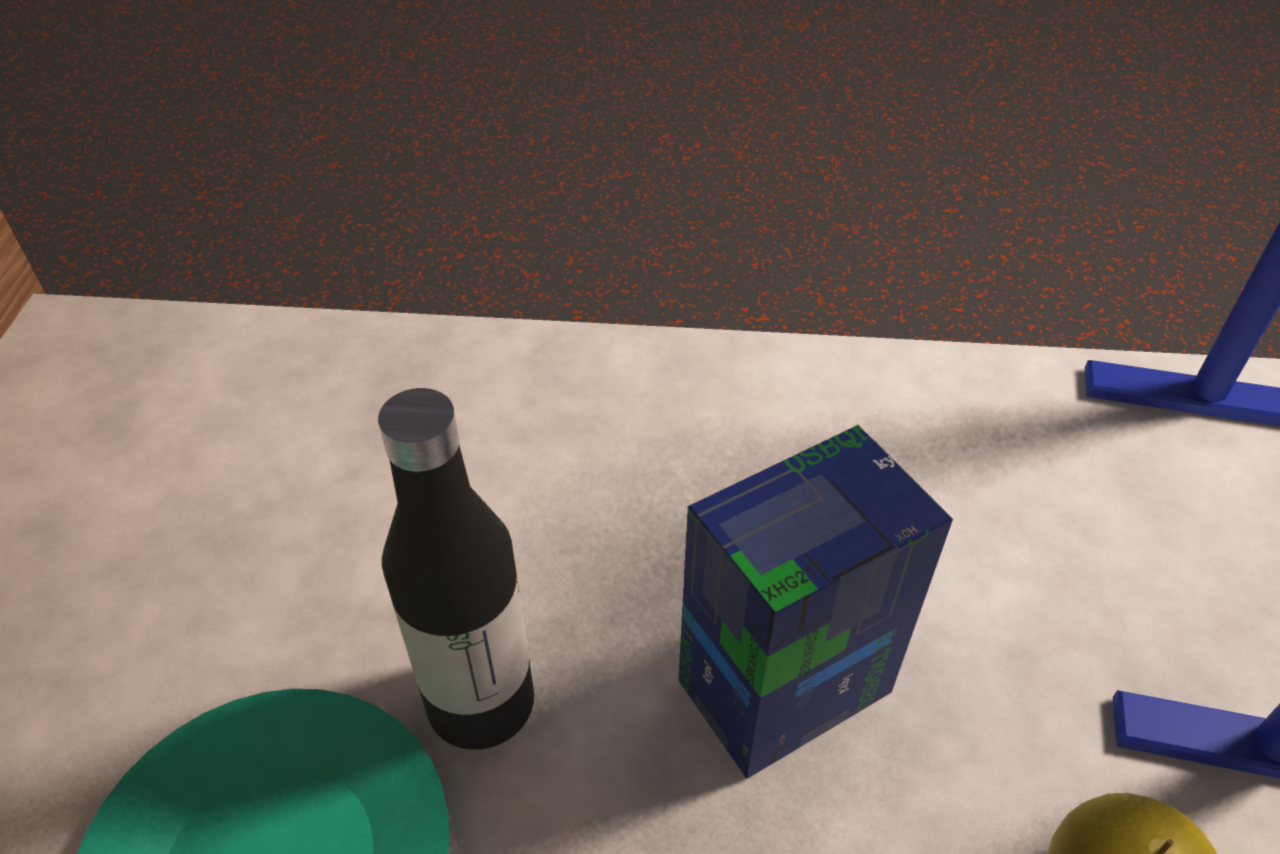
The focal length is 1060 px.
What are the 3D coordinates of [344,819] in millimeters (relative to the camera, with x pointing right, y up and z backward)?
(-151, -200, -542)

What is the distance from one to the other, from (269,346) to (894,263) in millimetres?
1275

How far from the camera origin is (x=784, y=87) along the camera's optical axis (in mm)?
2213

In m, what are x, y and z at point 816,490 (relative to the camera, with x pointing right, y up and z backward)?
(0.081, -0.029, -0.487)

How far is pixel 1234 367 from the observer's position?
70.6 centimetres

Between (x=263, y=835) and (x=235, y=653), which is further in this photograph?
(x=235, y=653)

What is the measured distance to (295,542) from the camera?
2.180 feet

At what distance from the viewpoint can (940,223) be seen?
1.898 m

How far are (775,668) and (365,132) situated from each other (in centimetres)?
185.8

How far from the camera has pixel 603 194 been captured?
195.7 cm

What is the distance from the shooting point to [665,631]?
62.1 cm

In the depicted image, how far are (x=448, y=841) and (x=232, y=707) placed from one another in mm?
144

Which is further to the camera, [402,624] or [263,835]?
[263,835]

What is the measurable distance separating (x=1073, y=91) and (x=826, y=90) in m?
0.511

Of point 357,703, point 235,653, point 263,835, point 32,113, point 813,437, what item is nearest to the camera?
point 263,835

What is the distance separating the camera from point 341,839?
0.535 meters

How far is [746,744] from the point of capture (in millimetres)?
538
